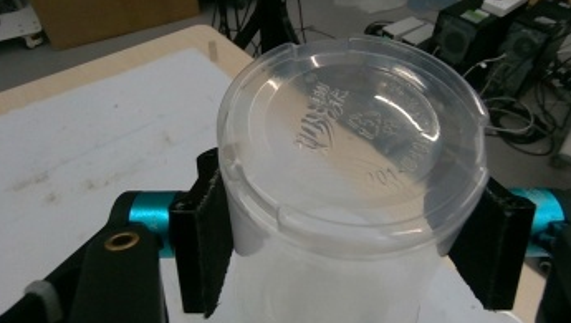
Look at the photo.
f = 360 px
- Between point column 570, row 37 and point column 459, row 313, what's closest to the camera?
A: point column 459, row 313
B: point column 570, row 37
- A
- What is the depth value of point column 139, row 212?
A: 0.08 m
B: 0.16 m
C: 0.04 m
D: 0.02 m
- A
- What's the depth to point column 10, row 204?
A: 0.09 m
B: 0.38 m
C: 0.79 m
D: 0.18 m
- B
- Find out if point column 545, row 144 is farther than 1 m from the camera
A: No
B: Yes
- B
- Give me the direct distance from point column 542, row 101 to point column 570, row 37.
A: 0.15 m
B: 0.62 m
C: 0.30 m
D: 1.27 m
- B
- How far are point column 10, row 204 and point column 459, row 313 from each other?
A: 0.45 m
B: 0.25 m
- A
